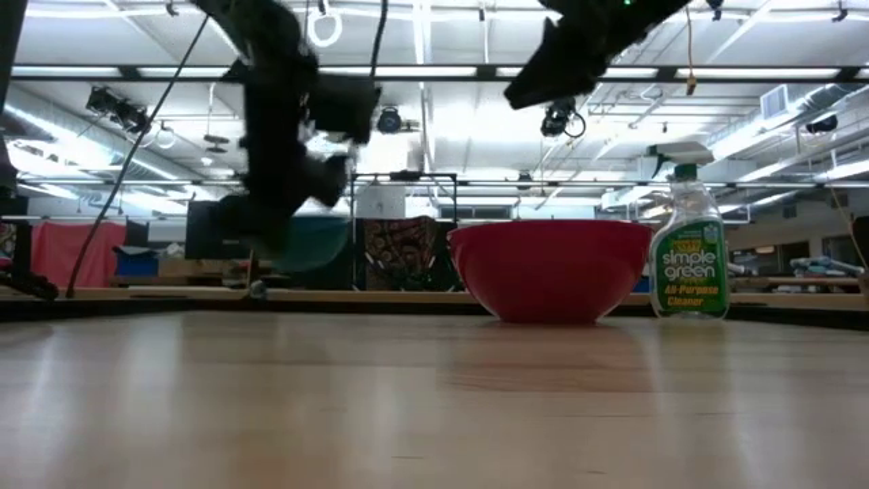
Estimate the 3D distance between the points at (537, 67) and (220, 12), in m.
0.317
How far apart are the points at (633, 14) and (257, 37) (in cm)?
36.0
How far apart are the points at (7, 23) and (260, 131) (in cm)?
23.6
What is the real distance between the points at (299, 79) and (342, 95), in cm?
5.9
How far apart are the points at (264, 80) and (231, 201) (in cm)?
12.3
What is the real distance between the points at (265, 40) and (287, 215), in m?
0.180
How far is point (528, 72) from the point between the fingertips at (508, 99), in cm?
4.4
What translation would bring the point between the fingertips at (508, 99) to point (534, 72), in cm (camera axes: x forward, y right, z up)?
-4.3, 1.8, 1.2
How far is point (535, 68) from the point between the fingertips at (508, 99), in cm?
5.0
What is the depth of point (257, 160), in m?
0.468
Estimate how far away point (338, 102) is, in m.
0.456
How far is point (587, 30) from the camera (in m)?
0.358
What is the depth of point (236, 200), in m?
0.446
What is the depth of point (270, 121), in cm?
44.7
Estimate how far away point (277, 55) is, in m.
0.448
